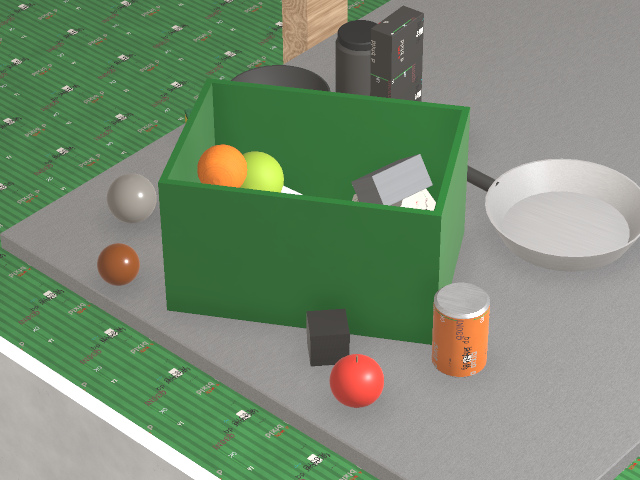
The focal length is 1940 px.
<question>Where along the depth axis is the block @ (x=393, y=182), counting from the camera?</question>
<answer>2.65 m</answer>
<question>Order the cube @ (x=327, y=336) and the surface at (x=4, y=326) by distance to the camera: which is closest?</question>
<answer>The cube @ (x=327, y=336)</answer>
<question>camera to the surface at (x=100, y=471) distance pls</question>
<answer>2.36 m</answer>
